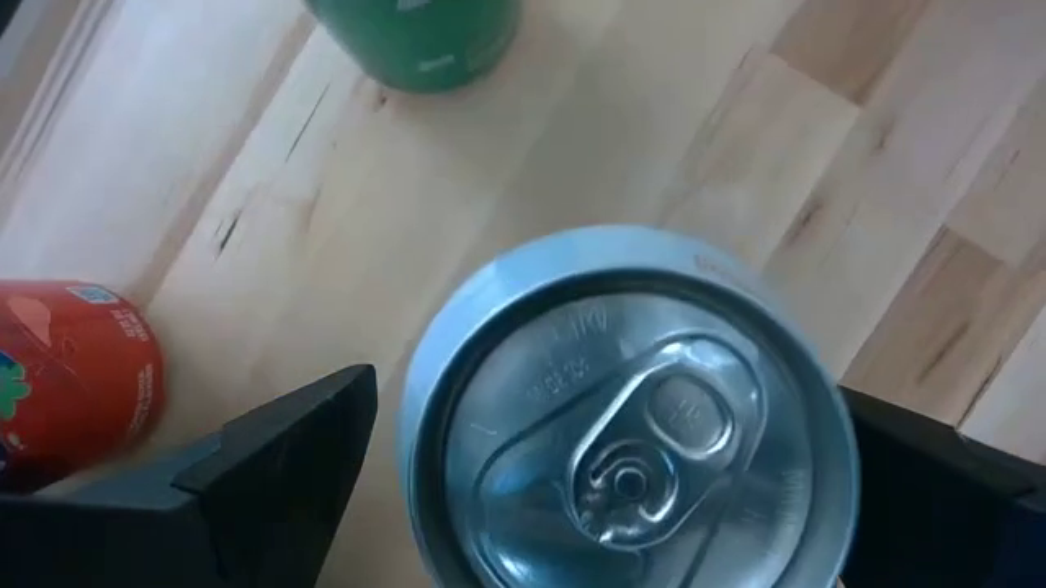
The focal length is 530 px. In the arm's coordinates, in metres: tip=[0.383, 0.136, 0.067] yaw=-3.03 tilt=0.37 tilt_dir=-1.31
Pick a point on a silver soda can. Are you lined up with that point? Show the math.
Silver soda can: at (630, 449)
Where the gripper would land: (575, 391)
Error right in the picture ≈ 0.006 m
Error up in the picture ≈ -0.001 m
Picture right, in the arm's axes = (cos(yaw), sin(yaw)) = (cos(-3.03), sin(-3.03)) = (-0.994, -0.111)
Picture up, in the arm's axes = (-sin(yaw), cos(yaw)) = (0.111, -0.994)
Move = error right * picture right + error up * picture up = 0.006 * (-0.994, -0.111) + (-0.001) * (0.111, -0.994) = (-0.006, 0.000) m
Goal = tip + move = (0.383, 0.136) + (-0.006, 0.000) = (0.377, 0.136) m
Distance to move = sqrt((-0.006)^2 + 0.000^2) = 0.006 m
Lined up (within 0.02 m)? 0.006 < 0.02, so yes
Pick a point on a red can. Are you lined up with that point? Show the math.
Red can: at (82, 366)
Where the gripper would land: (575, 391)
Error right in the picture ≈ -0.143 m
Error up in the picture ≈ 0.001 m
Picture right, in the arm's axes = (cos(yaw), sin(yaw)) = (cos(-3.03), sin(-3.03)) = (-0.994, -0.111)
Picture up, in the arm's axes = (-sin(yaw), cos(yaw)) = (0.111, -0.994)
Move = error right * picture right + error up * picture up = -0.143 * (-0.994, -0.111) + 0.001 * (0.111, -0.994) = (0.142, 0.015) m
Goal = tip + move = (0.383, 0.136) + (0.142, 0.015) = (0.525, 0.151) m
Distance to move = sqrt(0.142^2 + 0.015^2) = 0.143 m
Lined up (within 0.02 m)? 0.143 >= 0.02, so no
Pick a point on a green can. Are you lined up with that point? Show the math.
Green can: at (427, 43)
Where the gripper would land: (575, 391)
Error right in the picture ≈ -0.038 m
Error up in the picture ≈ 0.088 m
Picture right, in the arm's axes = (cos(yaw), sin(yaw)) = (cos(-3.03), sin(-3.03)) = (-0.994, -0.111)
Picture up, in the arm's axes = (-sin(yaw), cos(yaw)) = (0.111, -0.994)
Move = error right * picture right + error up * picture up = -0.038 * (-0.994, -0.111) + 0.088 * (0.111, -0.994) = (0.048, -0.083) m
Goal = tip + move = (0.383, 0.136) + (0.048, -0.083) = (0.431, 0.053) m
Distance to move = sqrt(0.048^2 + (-0.083)^2) = 0.096 m
Lined up (within 0.02 m)? 0.096 >= 0.02, so no
